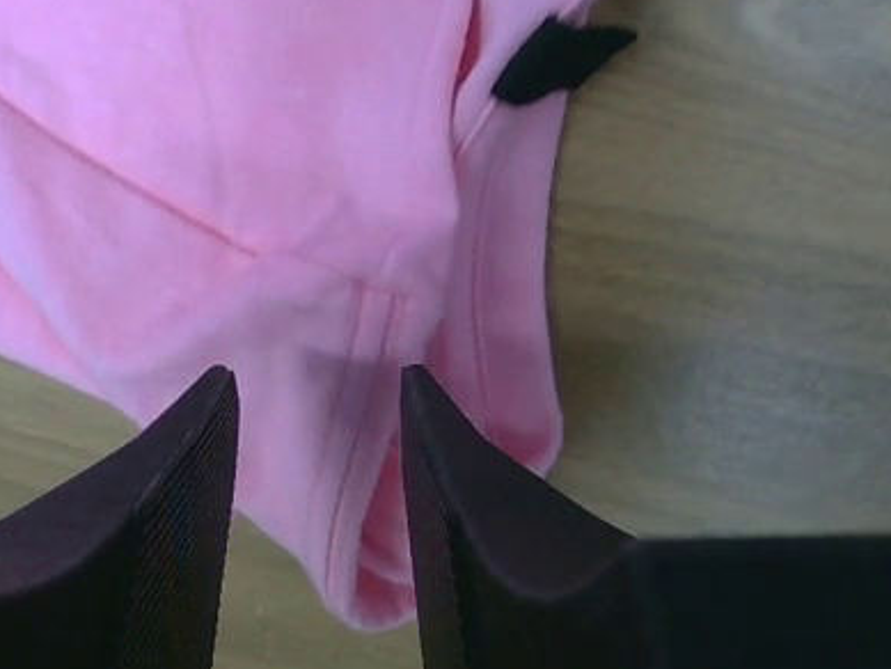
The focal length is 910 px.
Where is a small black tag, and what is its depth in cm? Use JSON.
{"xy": [560, 56], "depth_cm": 14.4}
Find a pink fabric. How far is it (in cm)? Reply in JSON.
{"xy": [85, 33], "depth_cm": 17.6}
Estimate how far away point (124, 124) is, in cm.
17.8
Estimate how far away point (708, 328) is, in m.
0.166
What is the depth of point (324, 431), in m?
0.171
